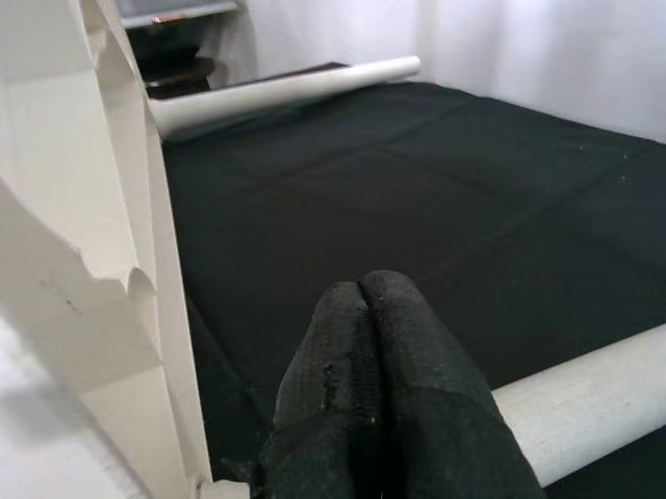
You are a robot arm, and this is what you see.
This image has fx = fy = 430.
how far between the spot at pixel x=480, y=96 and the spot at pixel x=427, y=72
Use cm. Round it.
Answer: About 13 cm apart.
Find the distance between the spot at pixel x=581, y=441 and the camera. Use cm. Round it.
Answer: Close to 18 cm.
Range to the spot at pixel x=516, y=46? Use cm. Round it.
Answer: Around 63 cm.
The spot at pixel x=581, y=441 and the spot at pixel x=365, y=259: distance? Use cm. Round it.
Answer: Best guess: 20 cm.
